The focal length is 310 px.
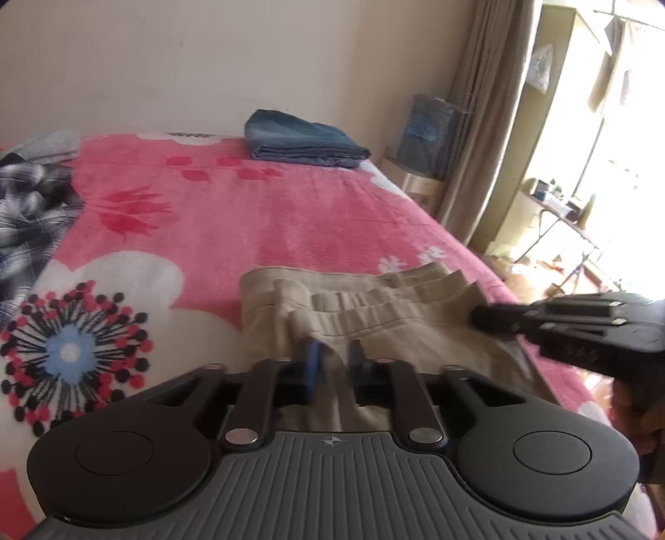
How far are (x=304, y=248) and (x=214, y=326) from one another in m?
0.139

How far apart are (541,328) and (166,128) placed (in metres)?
1.483

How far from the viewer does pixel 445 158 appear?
1406mm

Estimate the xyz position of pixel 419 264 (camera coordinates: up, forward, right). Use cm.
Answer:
(0.9, 34.2, 9.6)

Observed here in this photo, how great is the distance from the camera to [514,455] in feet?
0.159

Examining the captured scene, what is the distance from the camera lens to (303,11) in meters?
1.005

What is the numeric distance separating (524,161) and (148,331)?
181.2 centimetres

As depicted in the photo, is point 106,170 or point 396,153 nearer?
point 106,170

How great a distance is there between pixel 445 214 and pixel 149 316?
1512 mm

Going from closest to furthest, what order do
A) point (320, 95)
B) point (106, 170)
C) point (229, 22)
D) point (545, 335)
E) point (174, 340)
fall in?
point (545, 335)
point (174, 340)
point (106, 170)
point (229, 22)
point (320, 95)

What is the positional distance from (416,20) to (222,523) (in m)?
1.769

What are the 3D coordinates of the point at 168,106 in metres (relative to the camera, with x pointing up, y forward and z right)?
(0.728, 1.084, -0.730)

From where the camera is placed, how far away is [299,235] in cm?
33.5

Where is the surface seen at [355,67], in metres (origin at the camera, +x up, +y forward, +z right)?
(0.978, 1.247, 0.101)

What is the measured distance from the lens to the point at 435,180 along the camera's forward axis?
1461mm

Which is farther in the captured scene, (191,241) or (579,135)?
(579,135)

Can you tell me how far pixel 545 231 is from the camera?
66.31 inches

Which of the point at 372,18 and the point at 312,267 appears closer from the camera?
the point at 312,267

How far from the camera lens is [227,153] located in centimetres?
51.9

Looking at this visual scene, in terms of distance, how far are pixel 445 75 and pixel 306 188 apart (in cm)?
146.6

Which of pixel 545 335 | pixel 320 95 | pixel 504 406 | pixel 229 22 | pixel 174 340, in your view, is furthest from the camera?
pixel 320 95

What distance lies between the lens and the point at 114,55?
822 millimetres

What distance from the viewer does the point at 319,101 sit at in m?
1.316
